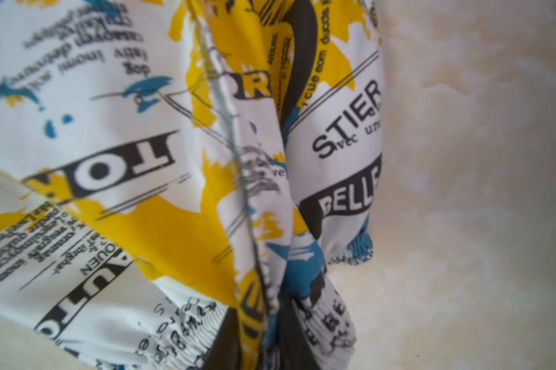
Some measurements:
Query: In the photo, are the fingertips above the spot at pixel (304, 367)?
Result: yes
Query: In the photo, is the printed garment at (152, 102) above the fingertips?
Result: yes
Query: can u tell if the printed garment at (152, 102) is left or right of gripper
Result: left
